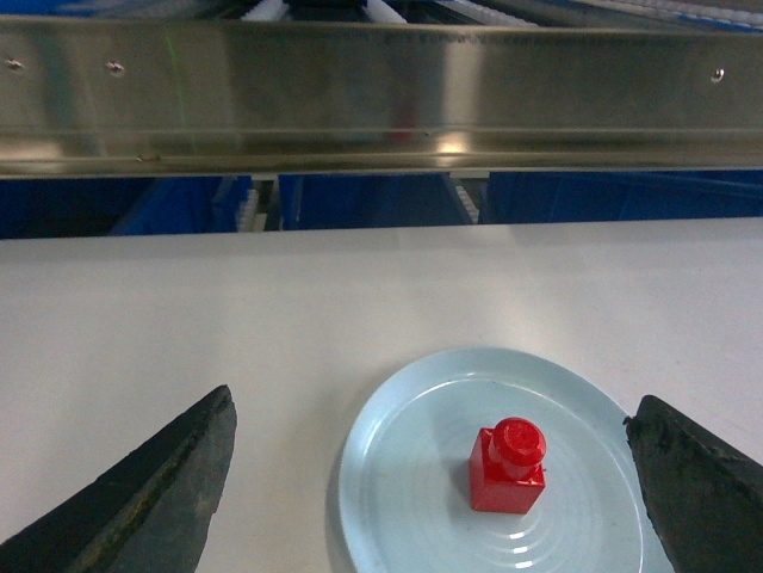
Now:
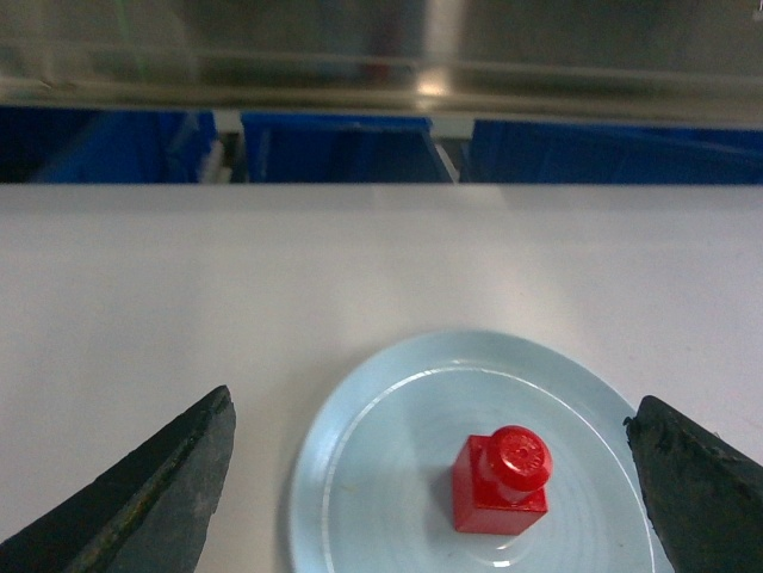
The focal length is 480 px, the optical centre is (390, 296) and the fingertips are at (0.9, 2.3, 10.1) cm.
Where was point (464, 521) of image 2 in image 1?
[478, 498]
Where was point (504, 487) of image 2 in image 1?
[508, 464]
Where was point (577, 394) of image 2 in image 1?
[577, 401]
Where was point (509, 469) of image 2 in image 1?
[511, 449]
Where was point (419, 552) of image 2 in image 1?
[442, 525]
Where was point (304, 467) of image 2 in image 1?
[347, 459]
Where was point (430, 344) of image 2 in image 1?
[449, 359]
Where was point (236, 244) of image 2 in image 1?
[276, 281]
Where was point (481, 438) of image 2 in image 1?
[489, 430]
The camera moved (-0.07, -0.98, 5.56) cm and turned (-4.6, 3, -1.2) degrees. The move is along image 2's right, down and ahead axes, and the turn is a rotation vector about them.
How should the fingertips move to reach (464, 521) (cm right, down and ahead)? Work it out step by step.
Match in image 1: (478, 498)
Lens distortion: small
Corrected for the turn = (478, 498) rotated by (4.6, -3, 1.2) degrees = (446, 454)
Parallax in y = 454 - 521 = -67 px
Pixels from centre = 454 - 296 = 158 px
Depth = (focal length * move down - pixels from centre * move ahead) / parallax = (480 * (-0.98) - 158 * 5.56) / (-67) = (-470.4 - 878.48) / (-67) = -1348.88 / (-67) = 20.1 cm
Right of the camera = (x - centre x) * depth / focal length = (464 - 390) * 20.1 / 480 = 3.1 cm
Down from the camera = (y - centre y) * depth / focal length = (521 - 296) * 20.1 / 480 = 9.4 cm
Offset = (right, down, depth) - fingertips = (3.1, 9.4, 20.1) - (0.9, 2.3, 10.1) = (2.2, 7.1, 10.0) cm
Is that point where the fingertips would close? no
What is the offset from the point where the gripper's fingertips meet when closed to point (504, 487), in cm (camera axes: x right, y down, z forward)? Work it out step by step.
Match in image 1: (508, 464)
Lens distortion: small
Corrected for the turn = (508, 464) rotated by (4.6, -3, 1.2) degrees = (476, 422)
Parallax in y = 422 - 487 = -65 px
Pixels from centre = 422 - 296 = 126 px
Depth = (focal length * move down - pixels from centre * move ahead) / parallax = (480 * (-0.98) - 126 * 5.56) / (-65) = (-470.4 - 700.56) / (-65) = -1170.96 / (-65) = 18.0 cm
Right of the camera = (x - centre x) * depth / focal length = (504 - 390) * 18.0 / 480 = 4.3 cm
Down from the camera = (y - centre y) * depth / focal length = (487 - 296) * 18.0 / 480 = 7.2 cm
Offset = (right, down, depth) - fingertips = (4.3, 7.2, 18.0) - (0.9, 2.3, 10.1) = (3.4, 4.9, 7.9) cm
Is that point where the fingertips would close? no
